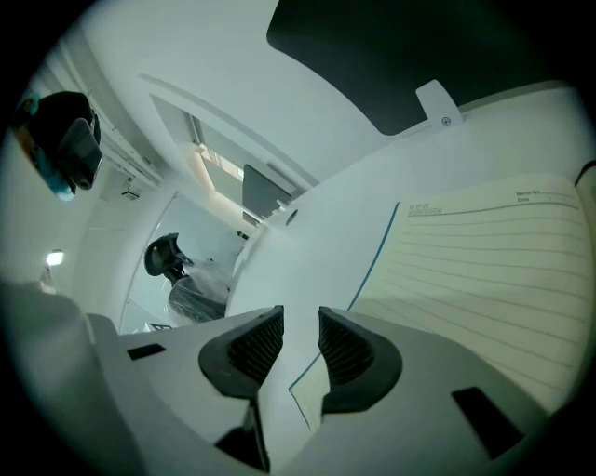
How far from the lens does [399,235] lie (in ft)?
0.456

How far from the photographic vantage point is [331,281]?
19.1 cm

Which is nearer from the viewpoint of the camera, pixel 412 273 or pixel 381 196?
pixel 412 273

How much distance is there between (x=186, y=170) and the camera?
4.506 ft

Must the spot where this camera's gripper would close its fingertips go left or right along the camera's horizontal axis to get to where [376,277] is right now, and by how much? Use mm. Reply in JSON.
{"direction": "right", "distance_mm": 87}

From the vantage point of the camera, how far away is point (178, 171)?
177.5cm

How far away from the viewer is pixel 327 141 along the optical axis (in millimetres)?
359

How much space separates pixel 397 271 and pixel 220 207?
2773 mm

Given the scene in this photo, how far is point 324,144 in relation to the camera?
37.3 centimetres

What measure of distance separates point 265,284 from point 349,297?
0.289 metres

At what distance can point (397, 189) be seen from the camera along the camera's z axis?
171 mm

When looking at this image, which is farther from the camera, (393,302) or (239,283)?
(239,283)

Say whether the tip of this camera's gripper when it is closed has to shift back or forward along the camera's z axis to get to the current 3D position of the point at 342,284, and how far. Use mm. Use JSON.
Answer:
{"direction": "forward", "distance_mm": 67}

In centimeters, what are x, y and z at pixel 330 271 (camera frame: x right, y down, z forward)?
(4.2, 5.1, 20.5)

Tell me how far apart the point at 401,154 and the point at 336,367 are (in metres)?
0.292

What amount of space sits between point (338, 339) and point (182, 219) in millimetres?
2978

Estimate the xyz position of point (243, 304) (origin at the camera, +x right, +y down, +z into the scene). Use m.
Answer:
(-0.205, 0.235, 0.448)

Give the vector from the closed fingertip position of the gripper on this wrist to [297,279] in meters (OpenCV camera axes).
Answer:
(-0.002, 0.028, 0.160)

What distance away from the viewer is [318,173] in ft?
1.658

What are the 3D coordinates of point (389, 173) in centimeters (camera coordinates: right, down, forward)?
(14.2, -10.5, 19.7)

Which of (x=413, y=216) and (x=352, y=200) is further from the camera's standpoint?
(x=352, y=200)

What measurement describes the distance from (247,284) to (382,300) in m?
0.536

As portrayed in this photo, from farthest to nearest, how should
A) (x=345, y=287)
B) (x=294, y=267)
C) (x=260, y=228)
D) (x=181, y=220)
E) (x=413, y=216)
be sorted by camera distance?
(x=181, y=220) > (x=260, y=228) > (x=294, y=267) > (x=345, y=287) > (x=413, y=216)

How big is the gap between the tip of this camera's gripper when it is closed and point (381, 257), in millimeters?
108

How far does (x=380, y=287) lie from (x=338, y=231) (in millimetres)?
130

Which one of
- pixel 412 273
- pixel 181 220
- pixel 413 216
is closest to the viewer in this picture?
pixel 412 273

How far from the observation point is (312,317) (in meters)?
0.181
